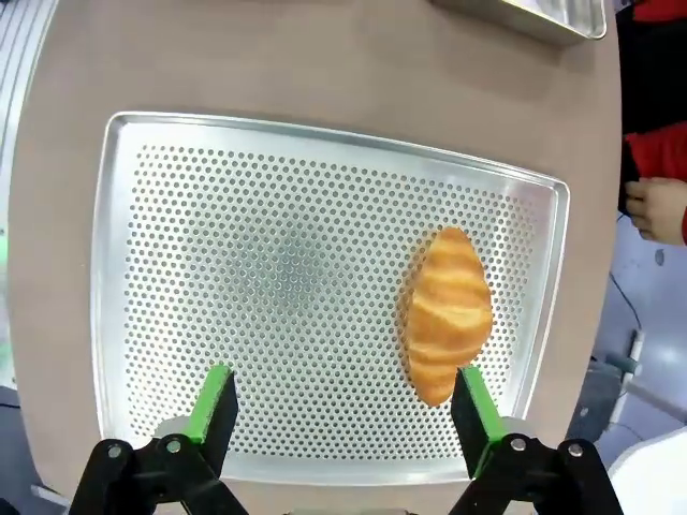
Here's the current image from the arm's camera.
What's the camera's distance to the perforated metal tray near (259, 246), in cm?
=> Maybe 29.8 centimetres.
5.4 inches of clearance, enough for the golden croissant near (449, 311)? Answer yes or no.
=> yes
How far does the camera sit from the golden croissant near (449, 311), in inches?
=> Its depth is about 10.8 inches.
